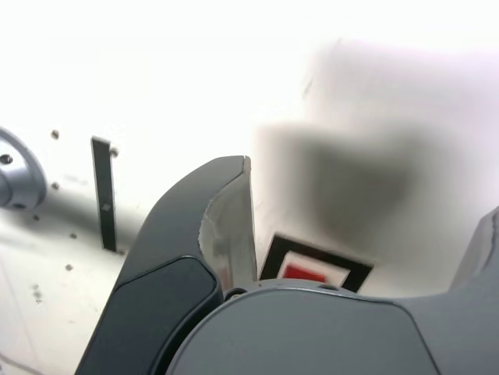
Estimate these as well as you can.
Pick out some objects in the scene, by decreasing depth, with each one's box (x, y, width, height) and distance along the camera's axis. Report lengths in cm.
red block: [283, 263, 43, 20]; 30.8 cm
black strip: [91, 137, 26, 115]; 30.2 cm
black strip: [260, 236, 113, 56]; 29.6 cm

